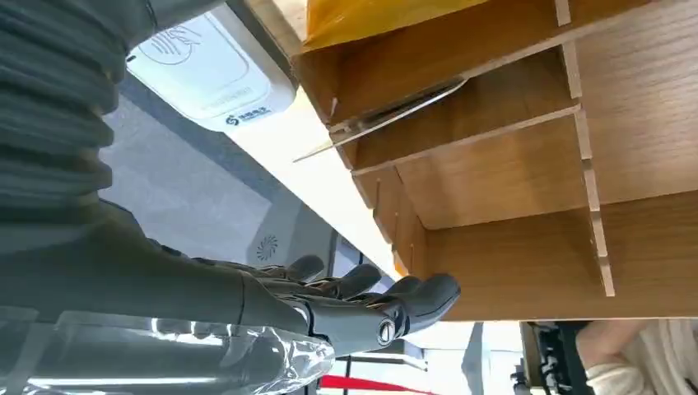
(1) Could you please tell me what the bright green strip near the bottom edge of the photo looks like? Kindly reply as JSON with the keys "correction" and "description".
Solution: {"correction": "The strip near the bottom edge is red, not green.", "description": "It is a narrow, bright red strip."}
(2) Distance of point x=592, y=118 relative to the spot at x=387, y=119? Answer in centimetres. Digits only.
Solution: 10.2
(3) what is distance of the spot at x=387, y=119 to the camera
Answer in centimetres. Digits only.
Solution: 15.3
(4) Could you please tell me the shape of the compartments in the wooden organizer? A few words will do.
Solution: Rectangular, with straight sides
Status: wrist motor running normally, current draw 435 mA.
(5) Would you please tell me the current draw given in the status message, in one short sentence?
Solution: The reported current draw is 435 mA.
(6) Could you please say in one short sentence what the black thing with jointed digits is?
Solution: It is a robotic hand with black fingers.
